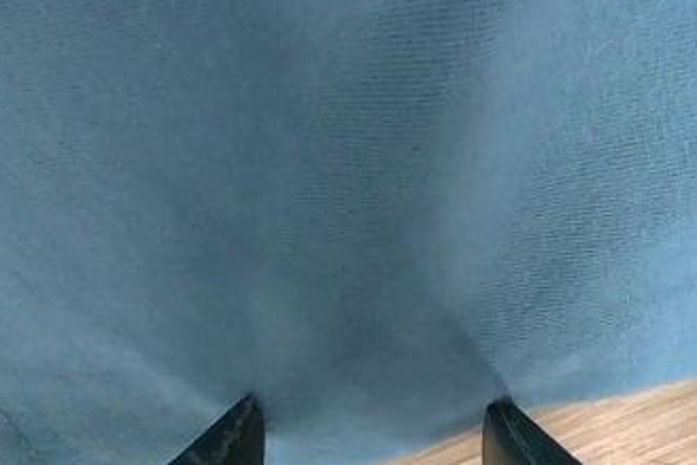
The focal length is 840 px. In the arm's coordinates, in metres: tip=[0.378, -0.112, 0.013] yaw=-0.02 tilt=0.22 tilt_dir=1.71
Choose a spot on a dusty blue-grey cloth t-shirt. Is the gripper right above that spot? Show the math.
Dusty blue-grey cloth t-shirt: pixel (375, 115)
Going straight down, the gripper lands at: (378, 416)
Offset right in the picture: about 0.000 m
Offset up in the picture: about 0.057 m
Picture right, in the arm's axes = (cos(yaw), sin(yaw)) = (cos(-0.02), sin(-0.02)) = (1.000, -0.020)
Picture up, in the arm's axes = (-sin(yaw), cos(yaw)) = (0.020, 1.000)
Move = offset right * picture right + offset up * picture up = 0.000 * (1.000, -0.020) + 0.057 * (0.020, 1.000) = (0.001, 0.057) m
Target = tip + move = (0.378, -0.112) + (0.001, 0.057) = (0.379, -0.055) m
Distance to move = sqrt(0.001^2 + 0.057^2) = 0.057 m
Lined up (within 0.02 m)? 0.057 >= 0.02, so no
